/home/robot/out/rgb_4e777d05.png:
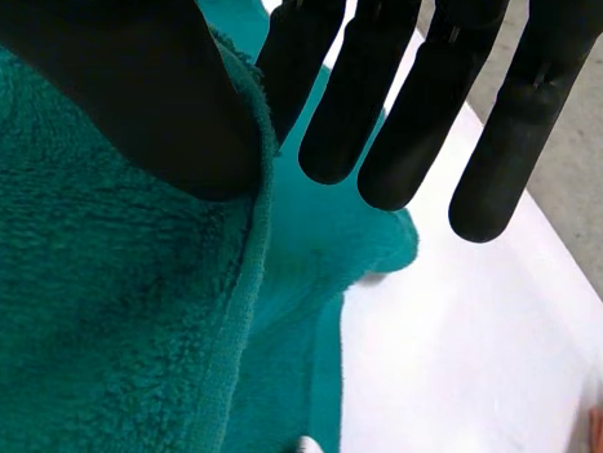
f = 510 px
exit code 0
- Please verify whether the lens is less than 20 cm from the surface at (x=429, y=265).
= No
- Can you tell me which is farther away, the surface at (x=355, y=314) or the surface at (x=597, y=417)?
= surface at (x=597, y=417)
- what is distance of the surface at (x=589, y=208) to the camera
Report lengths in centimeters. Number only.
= 58.2
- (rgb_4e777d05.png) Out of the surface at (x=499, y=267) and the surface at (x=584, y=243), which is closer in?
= surface at (x=499, y=267)
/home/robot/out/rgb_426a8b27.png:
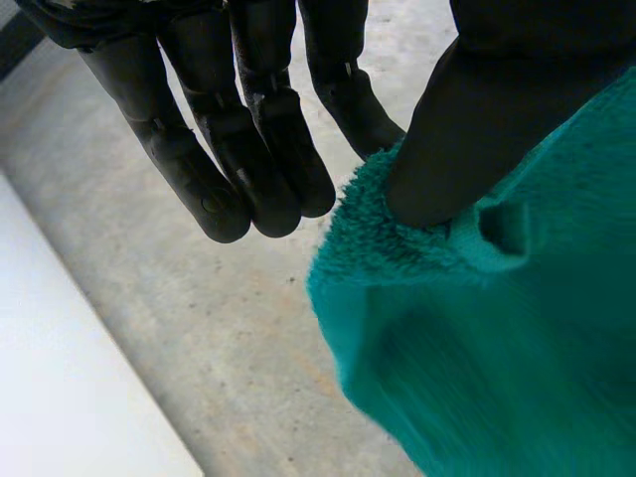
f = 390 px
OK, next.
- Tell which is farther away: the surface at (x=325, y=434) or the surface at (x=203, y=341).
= surface at (x=203, y=341)
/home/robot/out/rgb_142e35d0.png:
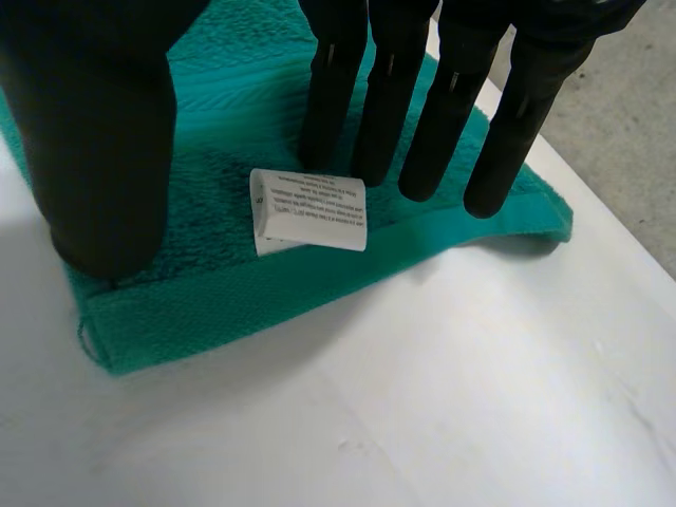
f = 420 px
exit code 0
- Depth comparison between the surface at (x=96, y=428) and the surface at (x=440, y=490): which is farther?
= surface at (x=440, y=490)
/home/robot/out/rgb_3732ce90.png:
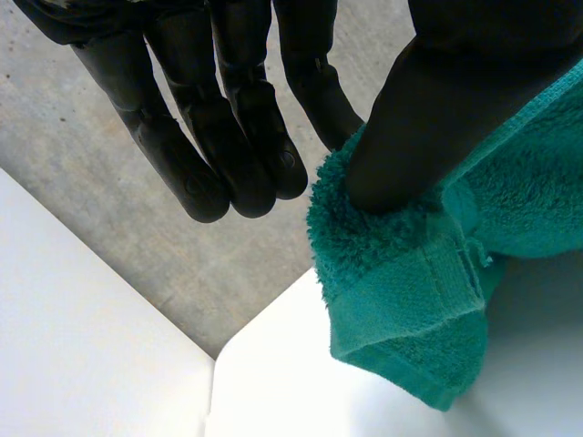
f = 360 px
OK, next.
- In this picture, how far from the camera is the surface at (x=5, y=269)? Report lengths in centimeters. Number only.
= 42.0
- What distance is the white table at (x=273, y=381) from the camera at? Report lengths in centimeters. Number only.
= 47.0
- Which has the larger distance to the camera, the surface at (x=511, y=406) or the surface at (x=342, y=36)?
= surface at (x=342, y=36)
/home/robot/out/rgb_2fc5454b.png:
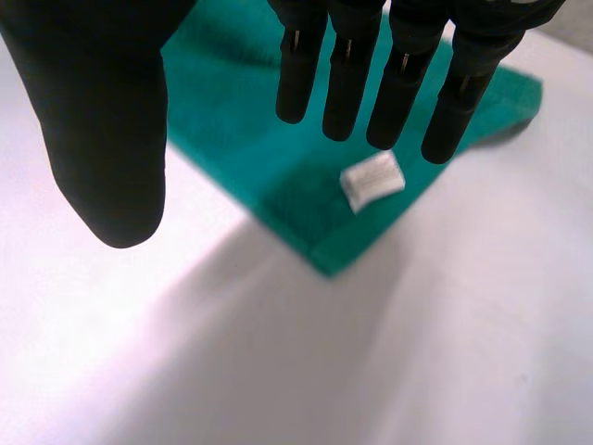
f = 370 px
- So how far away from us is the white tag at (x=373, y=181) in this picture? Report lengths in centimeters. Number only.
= 22.8
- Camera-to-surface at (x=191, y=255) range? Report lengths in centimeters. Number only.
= 20.0
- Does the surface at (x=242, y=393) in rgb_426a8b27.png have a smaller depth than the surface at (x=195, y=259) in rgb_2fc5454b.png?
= No
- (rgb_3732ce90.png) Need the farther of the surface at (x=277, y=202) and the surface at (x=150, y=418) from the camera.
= surface at (x=277, y=202)
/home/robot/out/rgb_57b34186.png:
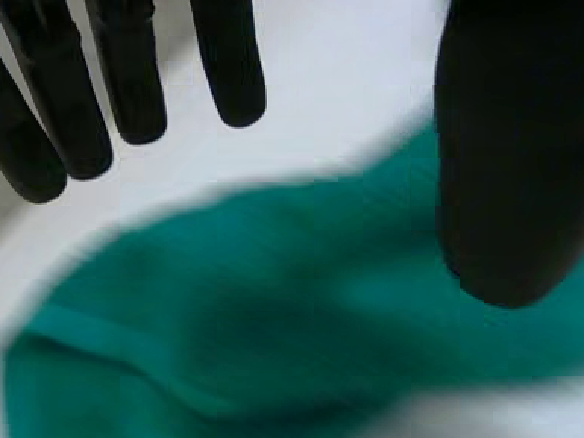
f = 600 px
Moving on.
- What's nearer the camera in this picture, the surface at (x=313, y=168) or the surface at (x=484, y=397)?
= surface at (x=484, y=397)
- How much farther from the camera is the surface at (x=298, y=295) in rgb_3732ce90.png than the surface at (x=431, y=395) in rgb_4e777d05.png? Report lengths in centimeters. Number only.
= 34.3
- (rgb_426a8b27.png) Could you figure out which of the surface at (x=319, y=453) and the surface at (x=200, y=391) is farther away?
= surface at (x=200, y=391)
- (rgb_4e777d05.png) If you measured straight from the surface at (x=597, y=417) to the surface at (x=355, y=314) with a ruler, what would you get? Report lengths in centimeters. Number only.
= 27.0
